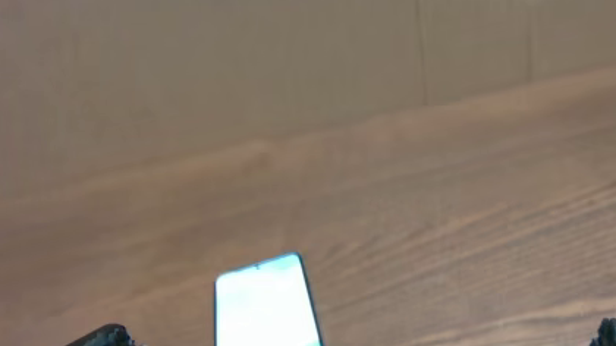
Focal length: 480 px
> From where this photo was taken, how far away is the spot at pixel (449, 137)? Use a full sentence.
The spot at pixel (449, 137) is at a depth of 54.4 centimeters.
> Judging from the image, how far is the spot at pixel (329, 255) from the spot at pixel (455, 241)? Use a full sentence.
The segment joining the spot at pixel (329, 255) and the spot at pixel (455, 241) has a length of 11.0 centimeters.
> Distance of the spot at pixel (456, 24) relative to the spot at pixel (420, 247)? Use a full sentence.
Measured in 3D, the distance from the spot at pixel (420, 247) to the spot at pixel (456, 24) is 33.2 centimeters.
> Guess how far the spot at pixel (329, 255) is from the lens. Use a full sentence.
The z-distance from the camera to the spot at pixel (329, 255) is 41.8 centimeters.
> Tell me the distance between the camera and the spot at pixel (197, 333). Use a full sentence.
The camera is separated from the spot at pixel (197, 333) by 37.9 centimeters.
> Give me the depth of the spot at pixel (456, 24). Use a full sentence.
From where the picture was taken, the spot at pixel (456, 24) is about 59.2 centimeters away.
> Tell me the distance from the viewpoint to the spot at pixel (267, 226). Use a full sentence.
From the lens, the spot at pixel (267, 226) is about 47.8 centimeters away.
